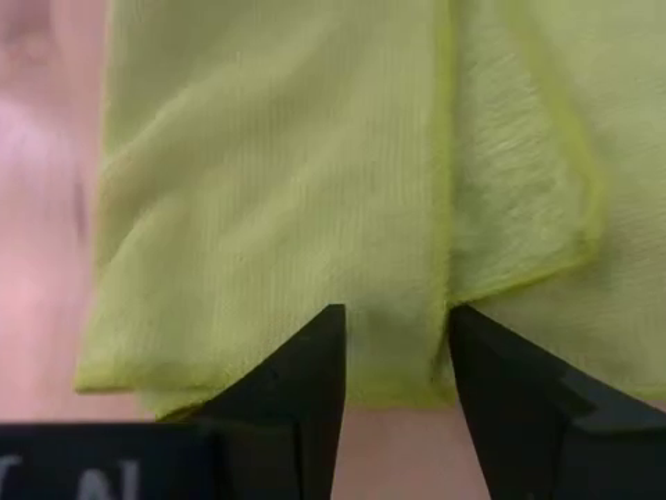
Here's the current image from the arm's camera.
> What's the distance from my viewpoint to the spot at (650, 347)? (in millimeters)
98
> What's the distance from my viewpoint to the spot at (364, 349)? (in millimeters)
116
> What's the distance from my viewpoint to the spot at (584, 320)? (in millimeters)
103
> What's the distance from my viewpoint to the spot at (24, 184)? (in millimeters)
173
